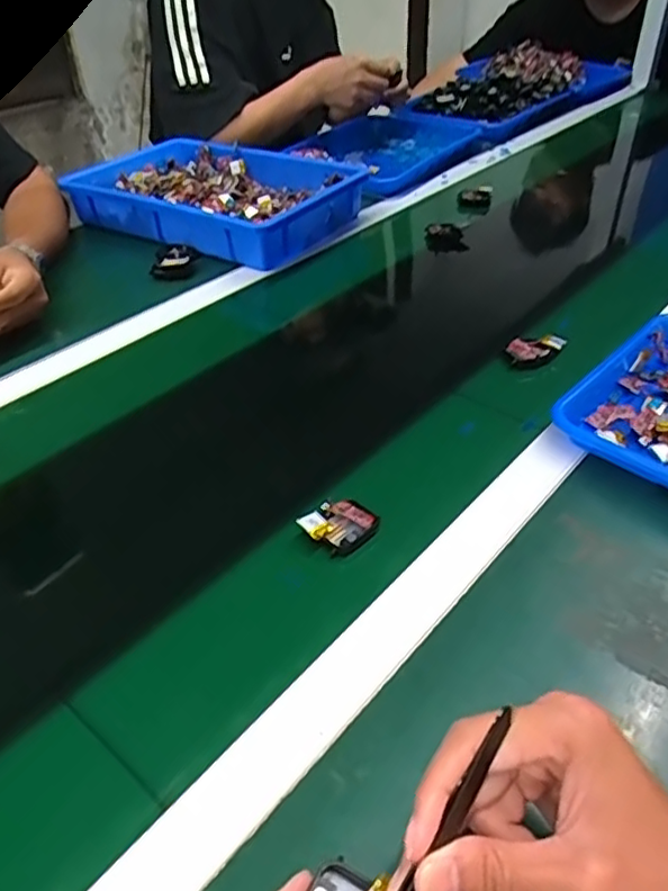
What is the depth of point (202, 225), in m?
0.919
